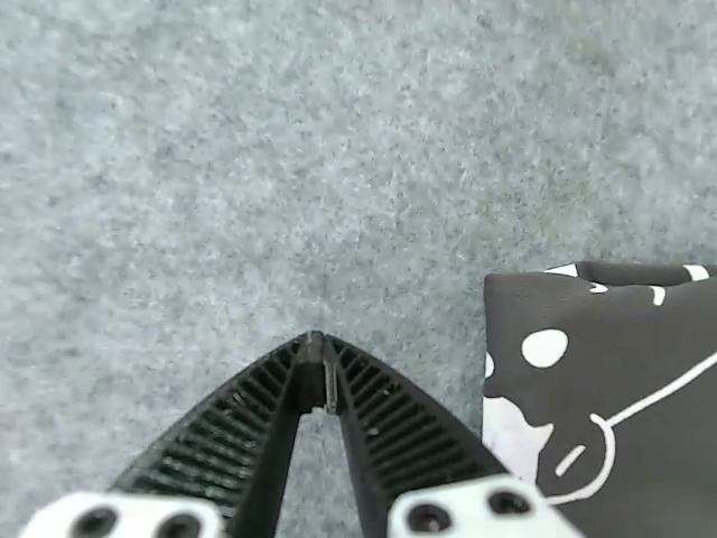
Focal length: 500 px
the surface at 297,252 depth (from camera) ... 5.7 in
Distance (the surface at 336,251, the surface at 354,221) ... 0.4 in
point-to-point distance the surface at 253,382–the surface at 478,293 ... 3.0 in
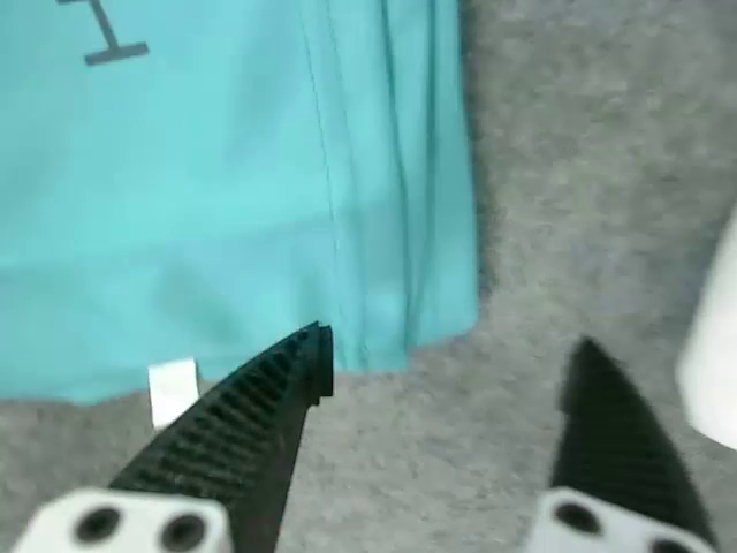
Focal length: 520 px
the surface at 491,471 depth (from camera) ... 7.8 in
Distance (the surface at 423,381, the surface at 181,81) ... 4.7 in
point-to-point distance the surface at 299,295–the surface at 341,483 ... 3.3 in
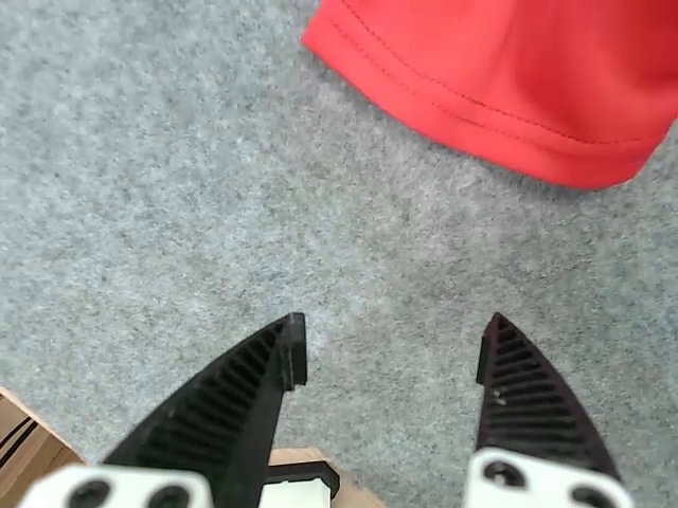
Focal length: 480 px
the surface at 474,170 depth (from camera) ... 7.4 in
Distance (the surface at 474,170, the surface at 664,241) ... 3.5 in
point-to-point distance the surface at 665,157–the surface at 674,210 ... 0.9 in
